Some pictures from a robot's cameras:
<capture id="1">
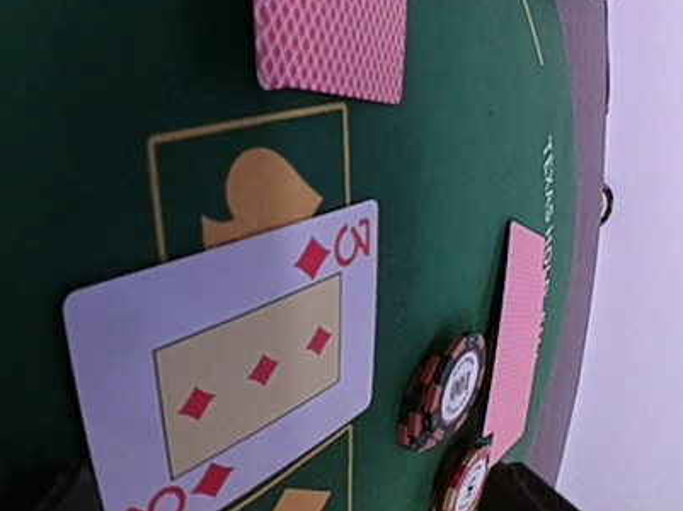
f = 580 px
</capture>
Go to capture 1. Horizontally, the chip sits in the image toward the right.
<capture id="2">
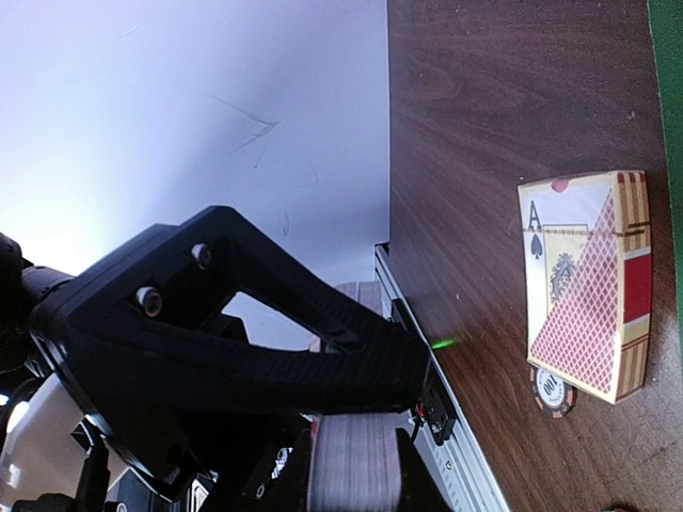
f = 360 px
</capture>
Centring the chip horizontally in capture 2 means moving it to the left.
